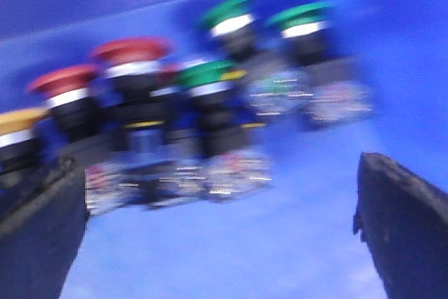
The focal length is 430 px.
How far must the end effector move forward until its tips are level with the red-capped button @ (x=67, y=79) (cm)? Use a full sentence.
The fingertips would draw level with the red-capped button @ (x=67, y=79) after a forward move of 9.5 centimeters.
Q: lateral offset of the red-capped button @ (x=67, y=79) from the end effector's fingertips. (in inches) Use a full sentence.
The side-to-side move that centers the gripper on the red-capped button @ (x=67, y=79) is 2.7 inches left.
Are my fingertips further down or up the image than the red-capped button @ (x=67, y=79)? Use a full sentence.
The fingertips are further down in the image.
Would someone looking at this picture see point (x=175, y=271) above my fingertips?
No.
